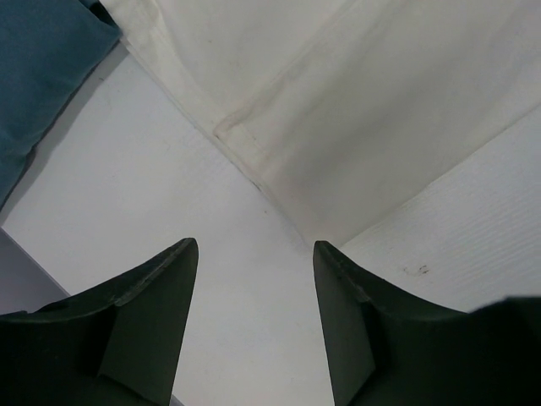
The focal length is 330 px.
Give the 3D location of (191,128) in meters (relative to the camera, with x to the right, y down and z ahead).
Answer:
(-0.053, -0.057, 0.234)

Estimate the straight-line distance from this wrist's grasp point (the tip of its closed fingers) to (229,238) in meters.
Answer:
0.11

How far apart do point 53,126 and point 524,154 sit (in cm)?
33.0

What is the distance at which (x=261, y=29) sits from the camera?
0.656 feet

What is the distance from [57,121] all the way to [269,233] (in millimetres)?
189

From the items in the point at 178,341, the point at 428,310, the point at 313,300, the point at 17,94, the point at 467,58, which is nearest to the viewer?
the point at 428,310

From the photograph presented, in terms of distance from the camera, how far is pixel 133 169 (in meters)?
0.26

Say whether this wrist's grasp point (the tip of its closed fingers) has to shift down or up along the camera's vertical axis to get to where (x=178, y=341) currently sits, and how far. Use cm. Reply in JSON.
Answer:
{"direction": "down", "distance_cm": 3.2}

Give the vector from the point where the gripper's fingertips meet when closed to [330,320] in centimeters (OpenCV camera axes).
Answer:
(2.6, 2.0, -4.2)

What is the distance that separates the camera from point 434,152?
0.20 metres

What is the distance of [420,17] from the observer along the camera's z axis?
179mm

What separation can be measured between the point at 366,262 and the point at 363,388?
6.87 inches

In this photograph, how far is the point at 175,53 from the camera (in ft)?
0.71

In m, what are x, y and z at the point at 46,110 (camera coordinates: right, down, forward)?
(-0.148, -0.066, 0.219)

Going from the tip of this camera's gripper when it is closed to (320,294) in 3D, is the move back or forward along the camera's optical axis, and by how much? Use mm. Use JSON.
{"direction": "back", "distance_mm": 22}

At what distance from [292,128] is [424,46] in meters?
0.09

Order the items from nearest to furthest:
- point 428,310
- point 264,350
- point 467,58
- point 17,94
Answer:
point 428,310 < point 467,58 < point 17,94 < point 264,350

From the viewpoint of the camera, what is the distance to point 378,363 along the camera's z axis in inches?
2.51

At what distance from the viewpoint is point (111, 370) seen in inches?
2.69

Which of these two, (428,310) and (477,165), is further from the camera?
(477,165)

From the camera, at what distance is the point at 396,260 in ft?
0.77

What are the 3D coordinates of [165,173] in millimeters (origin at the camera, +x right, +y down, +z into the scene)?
(-78, -26, 253)

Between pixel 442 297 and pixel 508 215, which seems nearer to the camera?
pixel 508 215

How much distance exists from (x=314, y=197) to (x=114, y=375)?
0.592ft

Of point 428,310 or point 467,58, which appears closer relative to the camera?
point 428,310

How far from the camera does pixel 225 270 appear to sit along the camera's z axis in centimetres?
27.4

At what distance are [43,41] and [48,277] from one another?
0.23 meters
